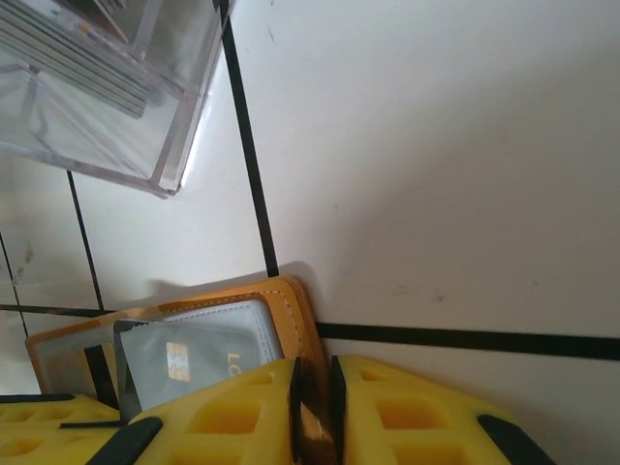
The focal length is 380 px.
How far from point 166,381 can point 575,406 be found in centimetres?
10.2

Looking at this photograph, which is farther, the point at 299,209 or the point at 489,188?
the point at 299,209

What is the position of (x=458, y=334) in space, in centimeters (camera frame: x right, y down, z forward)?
(2.9, 1.9, 7.5)

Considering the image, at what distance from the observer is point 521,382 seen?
0.069 m

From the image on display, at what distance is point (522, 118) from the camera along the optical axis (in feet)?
0.202

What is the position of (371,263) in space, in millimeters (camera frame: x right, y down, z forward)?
(13, 6, 83)

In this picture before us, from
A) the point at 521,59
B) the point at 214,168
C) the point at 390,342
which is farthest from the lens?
the point at 214,168

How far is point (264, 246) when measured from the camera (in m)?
0.099

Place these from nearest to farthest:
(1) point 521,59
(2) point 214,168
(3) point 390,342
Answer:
1. (1) point 521,59
2. (3) point 390,342
3. (2) point 214,168

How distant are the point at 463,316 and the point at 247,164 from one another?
0.062 m

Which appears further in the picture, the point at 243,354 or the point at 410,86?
the point at 243,354

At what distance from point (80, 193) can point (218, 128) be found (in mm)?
84

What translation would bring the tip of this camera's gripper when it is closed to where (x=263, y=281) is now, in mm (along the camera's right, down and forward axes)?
(-14, -23, 3)

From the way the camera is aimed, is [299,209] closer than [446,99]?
No

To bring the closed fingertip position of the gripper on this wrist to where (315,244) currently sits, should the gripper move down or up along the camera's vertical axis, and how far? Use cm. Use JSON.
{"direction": "up", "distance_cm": 3.3}

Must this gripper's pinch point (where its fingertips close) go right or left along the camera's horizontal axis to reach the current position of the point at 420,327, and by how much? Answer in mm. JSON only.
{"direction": "right", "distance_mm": 21}

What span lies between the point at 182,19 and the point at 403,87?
0.066 metres

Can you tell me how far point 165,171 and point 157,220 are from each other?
0.017 meters

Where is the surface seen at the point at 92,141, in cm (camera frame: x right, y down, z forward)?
(-7.9, -3.5, 13.8)

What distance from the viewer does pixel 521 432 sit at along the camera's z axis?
5.9 centimetres

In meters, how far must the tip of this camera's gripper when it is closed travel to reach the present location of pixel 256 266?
0.032

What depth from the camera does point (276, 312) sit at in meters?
0.092

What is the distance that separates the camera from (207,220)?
0.362ft

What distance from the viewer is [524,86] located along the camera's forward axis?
0.199 feet

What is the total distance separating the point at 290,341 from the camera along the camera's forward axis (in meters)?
0.092

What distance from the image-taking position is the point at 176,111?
10.9cm

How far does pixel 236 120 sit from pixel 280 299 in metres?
0.046
